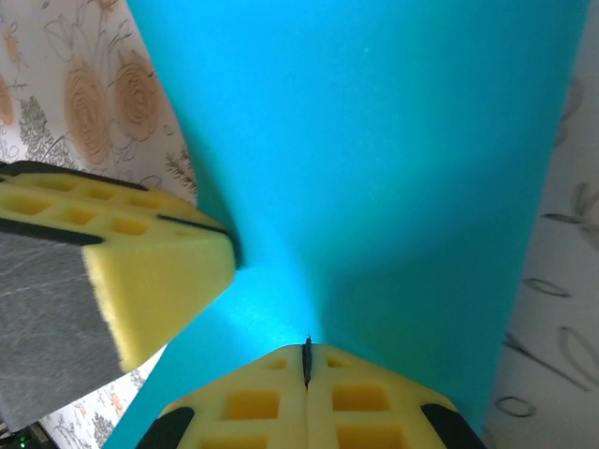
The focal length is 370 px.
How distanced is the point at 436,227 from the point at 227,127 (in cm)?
6.1

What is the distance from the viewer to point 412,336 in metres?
0.08

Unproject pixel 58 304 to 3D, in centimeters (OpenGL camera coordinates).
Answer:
(-5.3, -1.8, -7.9)

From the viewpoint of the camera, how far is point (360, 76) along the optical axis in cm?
7.5

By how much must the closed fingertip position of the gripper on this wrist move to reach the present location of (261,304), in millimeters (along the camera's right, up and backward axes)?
(-13, 12, -16)

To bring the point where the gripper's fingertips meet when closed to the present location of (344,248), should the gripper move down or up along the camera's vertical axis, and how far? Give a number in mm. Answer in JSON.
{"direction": "up", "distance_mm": 30}

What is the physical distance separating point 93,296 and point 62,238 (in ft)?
0.05

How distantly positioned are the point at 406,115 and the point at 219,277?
0.217 ft

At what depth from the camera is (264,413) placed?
0.07 m

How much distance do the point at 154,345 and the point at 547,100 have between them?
0.10m

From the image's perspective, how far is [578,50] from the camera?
0.05 metres

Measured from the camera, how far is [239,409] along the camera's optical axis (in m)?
0.07

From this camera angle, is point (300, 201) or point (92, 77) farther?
point (92, 77)

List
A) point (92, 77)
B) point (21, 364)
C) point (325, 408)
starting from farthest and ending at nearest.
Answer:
point (92, 77) → point (21, 364) → point (325, 408)

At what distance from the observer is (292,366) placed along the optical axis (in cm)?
7.8

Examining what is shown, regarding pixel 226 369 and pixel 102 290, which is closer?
pixel 102 290

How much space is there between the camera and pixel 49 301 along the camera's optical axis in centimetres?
7.8

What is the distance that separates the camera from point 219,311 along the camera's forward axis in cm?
12.4

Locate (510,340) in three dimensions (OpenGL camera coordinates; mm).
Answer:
(40, -22, -69)

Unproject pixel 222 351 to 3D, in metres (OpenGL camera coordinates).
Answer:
(-0.028, -0.044, -0.127)

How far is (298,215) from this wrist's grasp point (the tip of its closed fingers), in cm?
3.8

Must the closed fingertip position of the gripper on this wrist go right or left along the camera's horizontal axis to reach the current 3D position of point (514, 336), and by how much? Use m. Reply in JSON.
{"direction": "right", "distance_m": 0.039}

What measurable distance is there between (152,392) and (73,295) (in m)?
0.10

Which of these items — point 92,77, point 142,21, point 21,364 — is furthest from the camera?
point 92,77

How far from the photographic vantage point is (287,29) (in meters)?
0.08

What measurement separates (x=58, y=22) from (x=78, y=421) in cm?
28.5

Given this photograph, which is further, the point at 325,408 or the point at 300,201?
the point at 300,201
